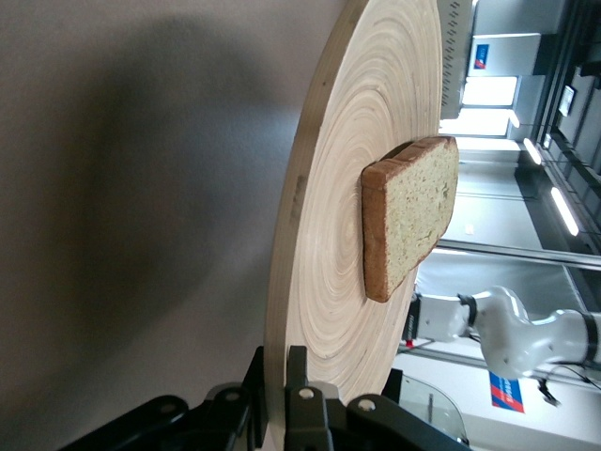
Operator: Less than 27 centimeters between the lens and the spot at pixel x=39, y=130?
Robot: yes
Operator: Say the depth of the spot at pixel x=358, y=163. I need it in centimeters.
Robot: 22.5 centimeters
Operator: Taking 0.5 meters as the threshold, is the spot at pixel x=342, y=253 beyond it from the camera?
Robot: no
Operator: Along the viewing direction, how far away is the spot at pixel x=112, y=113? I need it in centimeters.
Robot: 15.5 centimeters
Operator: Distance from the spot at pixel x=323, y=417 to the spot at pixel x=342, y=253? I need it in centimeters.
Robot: 13.3 centimeters
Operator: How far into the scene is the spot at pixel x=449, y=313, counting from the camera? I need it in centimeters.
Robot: 85.3 centimeters
